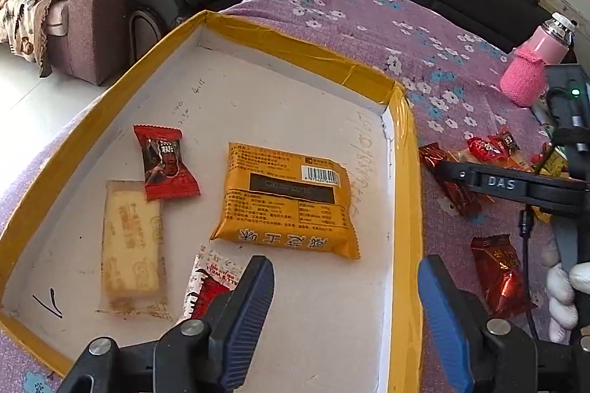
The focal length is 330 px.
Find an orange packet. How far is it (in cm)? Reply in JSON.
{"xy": [286, 201], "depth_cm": 21.2}
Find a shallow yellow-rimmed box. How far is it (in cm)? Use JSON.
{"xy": [405, 169], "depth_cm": 27.0}
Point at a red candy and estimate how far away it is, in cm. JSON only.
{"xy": [165, 163], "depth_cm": 19.4}
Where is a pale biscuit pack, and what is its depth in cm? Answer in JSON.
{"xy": [130, 249], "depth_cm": 15.6}
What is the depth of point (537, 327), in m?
0.243
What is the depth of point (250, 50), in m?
0.312
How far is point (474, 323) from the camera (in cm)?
7.7
